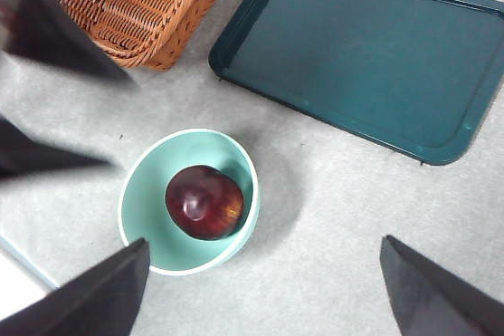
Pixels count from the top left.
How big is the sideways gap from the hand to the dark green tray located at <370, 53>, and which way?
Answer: right: 99mm
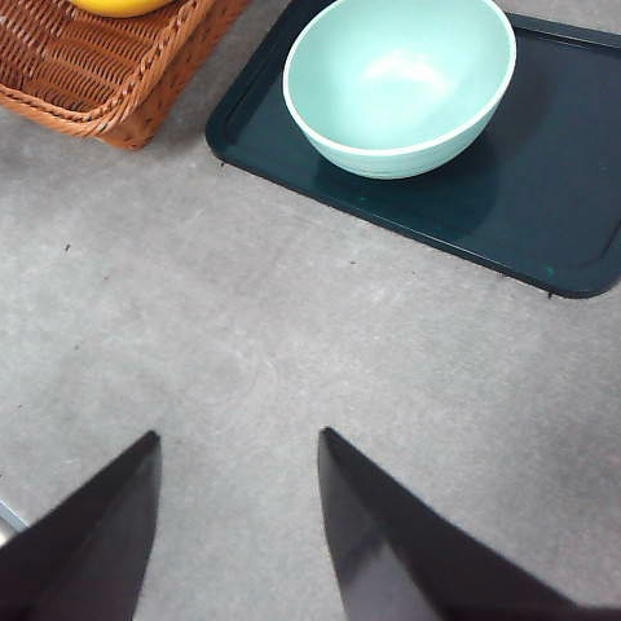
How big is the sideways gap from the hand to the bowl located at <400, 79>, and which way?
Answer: right: 102mm
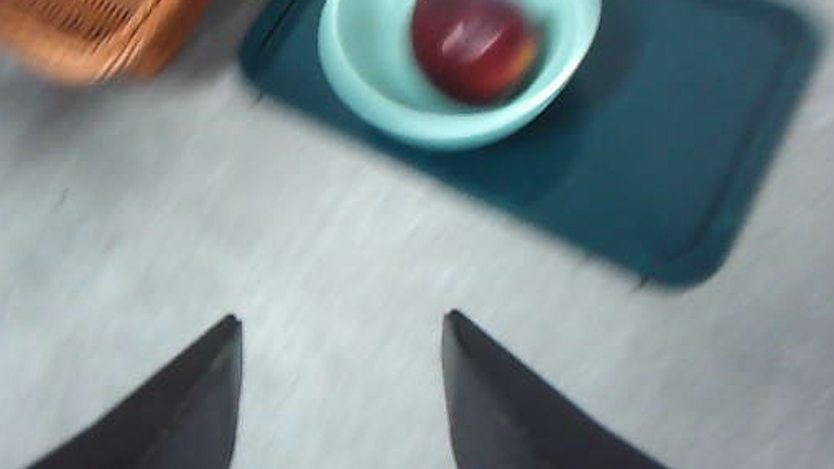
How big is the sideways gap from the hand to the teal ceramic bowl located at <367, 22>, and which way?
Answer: right: 14mm
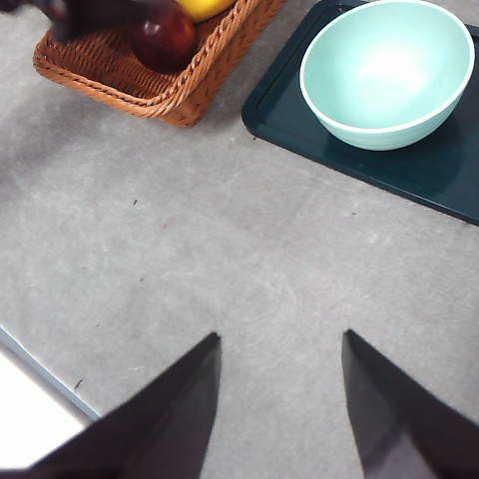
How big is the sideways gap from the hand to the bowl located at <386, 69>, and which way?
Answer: right: 89mm
